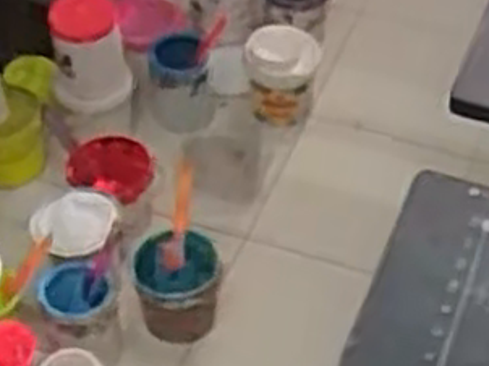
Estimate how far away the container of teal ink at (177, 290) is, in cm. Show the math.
Opposite edges: (189, 229), (189, 344)
Actual size ≈ 16.9 cm
Apparent size = 344 - 229 = 115 px
Focal length ≈ 1180 px
Depth = focal length · actual size / apparent size = 1180 · 16.9 / 115 = 173.4 cm
